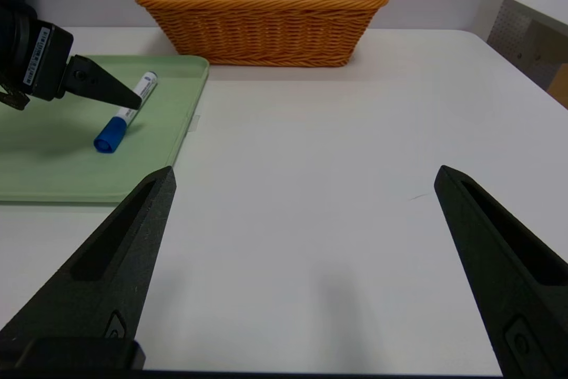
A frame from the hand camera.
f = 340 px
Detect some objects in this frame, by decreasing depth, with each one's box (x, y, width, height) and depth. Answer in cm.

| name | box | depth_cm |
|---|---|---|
| brown wicker basket | [136, 0, 252, 67] | 40.6 |
| blue and white marker | [94, 72, 63, 81] | 29.9 |

